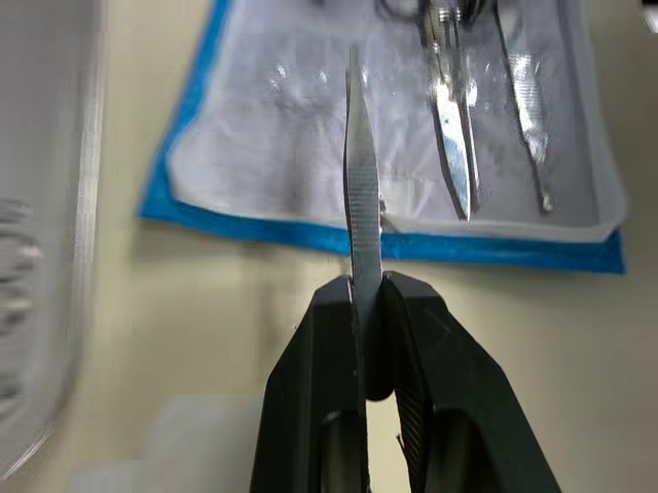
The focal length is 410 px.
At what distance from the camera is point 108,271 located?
0.498ft

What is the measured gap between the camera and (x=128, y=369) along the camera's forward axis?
14.1 centimetres

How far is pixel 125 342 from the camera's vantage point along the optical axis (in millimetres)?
143

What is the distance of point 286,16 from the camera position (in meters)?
0.186

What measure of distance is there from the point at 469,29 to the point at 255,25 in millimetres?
98

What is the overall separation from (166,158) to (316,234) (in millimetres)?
65

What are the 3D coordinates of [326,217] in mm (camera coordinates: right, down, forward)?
(-1, -11, 155)

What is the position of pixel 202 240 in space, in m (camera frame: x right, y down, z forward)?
(-0.048, -0.002, 0.154)

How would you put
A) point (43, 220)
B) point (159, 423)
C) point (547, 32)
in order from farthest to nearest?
point (547, 32) > point (43, 220) > point (159, 423)

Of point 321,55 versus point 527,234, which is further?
point 321,55

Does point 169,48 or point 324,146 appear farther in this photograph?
point 169,48

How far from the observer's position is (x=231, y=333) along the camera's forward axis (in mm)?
145

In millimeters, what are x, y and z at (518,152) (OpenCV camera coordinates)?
(77, -38, 164)

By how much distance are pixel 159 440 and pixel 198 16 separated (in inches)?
7.25

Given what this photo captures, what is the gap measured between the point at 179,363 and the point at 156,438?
24 millimetres

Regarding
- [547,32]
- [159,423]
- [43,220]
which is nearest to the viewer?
[159,423]

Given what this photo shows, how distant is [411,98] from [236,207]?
0.287 feet

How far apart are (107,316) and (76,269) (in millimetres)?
22

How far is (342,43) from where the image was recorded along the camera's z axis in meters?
0.181

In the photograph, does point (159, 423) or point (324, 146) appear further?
point (324, 146)

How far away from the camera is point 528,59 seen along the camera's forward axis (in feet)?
0.591

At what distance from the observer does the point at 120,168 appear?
0.547 feet

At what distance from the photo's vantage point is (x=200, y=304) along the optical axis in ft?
0.485
